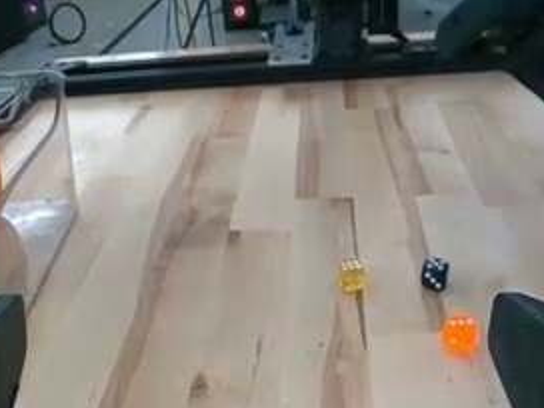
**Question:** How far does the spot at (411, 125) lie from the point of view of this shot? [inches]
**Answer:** 23.9in

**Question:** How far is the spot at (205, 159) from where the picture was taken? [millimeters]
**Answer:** 571mm

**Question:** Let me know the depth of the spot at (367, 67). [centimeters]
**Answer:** 73.1cm

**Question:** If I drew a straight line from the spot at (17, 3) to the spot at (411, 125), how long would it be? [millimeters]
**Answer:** 4489mm

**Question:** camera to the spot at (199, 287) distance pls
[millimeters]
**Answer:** 399mm

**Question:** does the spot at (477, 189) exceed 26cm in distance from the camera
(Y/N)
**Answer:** Y

